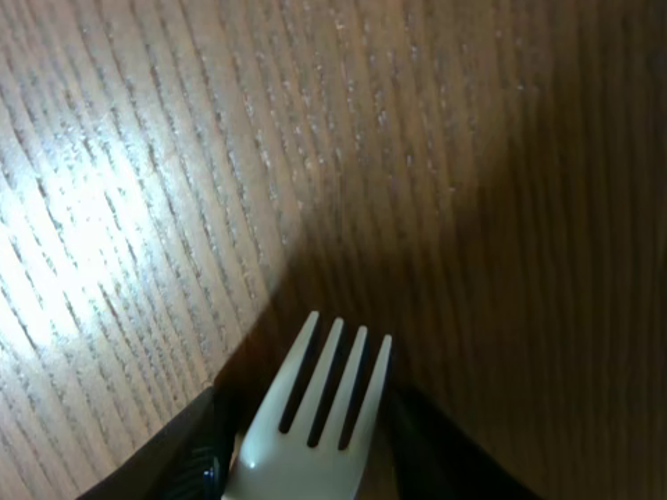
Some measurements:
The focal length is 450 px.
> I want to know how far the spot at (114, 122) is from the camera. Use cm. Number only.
7.4
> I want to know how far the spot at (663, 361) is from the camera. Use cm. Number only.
9.6
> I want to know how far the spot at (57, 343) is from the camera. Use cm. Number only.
8.7
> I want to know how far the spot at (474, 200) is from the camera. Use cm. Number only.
8.2
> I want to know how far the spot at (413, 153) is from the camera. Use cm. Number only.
7.9
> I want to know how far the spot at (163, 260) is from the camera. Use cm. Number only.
8.3
